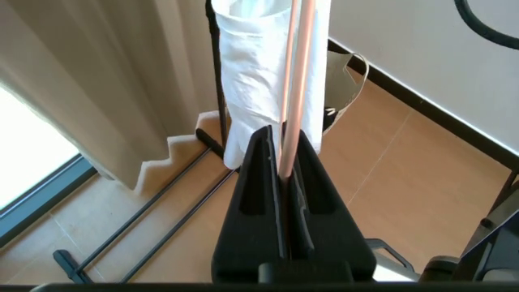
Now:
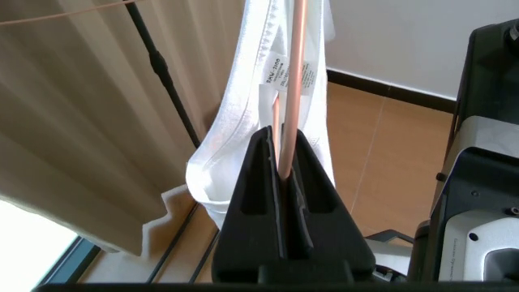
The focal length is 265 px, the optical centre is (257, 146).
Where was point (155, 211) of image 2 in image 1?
[157, 152]
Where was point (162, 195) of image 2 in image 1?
[168, 138]
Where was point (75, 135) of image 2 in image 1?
[103, 56]
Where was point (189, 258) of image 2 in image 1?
[178, 206]
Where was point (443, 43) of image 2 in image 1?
[498, 74]
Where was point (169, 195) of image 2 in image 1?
[174, 141]
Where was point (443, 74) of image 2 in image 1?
[483, 105]
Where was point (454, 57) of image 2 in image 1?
[502, 92]
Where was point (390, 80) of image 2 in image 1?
[426, 94]
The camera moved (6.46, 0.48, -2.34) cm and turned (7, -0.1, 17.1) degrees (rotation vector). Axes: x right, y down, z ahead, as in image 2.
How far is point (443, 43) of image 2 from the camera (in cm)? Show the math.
Same point in image 1: (498, 74)
Lens distortion: small
Without the rotation = (498, 74) rotated by (-7, 0.1, -17.1) degrees = (463, 43)
Disparity in x = 463 - 443 = 20 px
Pixels from centre = 463 - 257 = 206 px
Depth = (focal length * move right - pixels from centre * move ahead) / disparity = (265 * 6.46 - 206 * (-2.34)) / 20 = (1711.9 - (-482.04)) / 20 = 2193.94 / 20 = 109.7 cm
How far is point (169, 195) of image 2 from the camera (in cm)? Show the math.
Same point in image 1: (174, 141)
Lens distortion: small
Without the rotation = (174, 141) rotated by (-7, 0.1, -17.1) degrees = (181, 198)
Disparity in x = 181 - 169 = 12 px
Pixels from centre = 181 - 257 = -76 px
Depth = (focal length * move right - pixels from centre * move ahead) / disparity = (265 * 6.46 - (-76) * (-2.34)) / 12 = (1711.9 - 177.84) / 12 = 1534.06 / 12 = 127.8 cm
